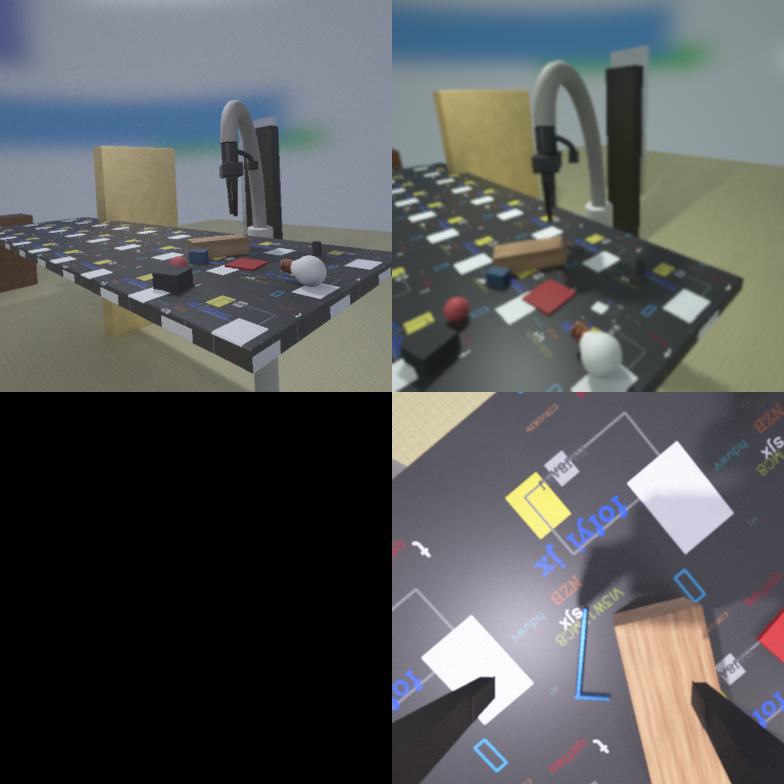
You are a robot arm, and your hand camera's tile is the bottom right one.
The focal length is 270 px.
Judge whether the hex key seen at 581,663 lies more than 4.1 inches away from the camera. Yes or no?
yes
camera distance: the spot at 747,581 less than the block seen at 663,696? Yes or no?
no
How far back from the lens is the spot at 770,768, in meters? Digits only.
0.066
